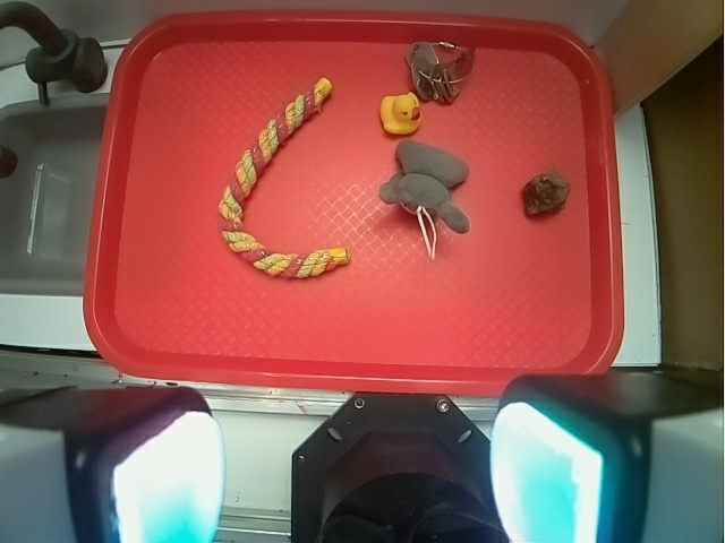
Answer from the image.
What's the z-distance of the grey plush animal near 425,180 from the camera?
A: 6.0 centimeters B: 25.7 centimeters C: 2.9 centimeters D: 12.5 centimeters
B
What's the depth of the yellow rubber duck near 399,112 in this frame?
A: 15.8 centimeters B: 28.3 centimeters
B
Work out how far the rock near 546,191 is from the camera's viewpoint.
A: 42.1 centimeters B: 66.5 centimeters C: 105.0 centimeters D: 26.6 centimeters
D
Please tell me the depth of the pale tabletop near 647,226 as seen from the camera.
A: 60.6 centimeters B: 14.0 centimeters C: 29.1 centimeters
C
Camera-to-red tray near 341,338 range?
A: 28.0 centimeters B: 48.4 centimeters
A
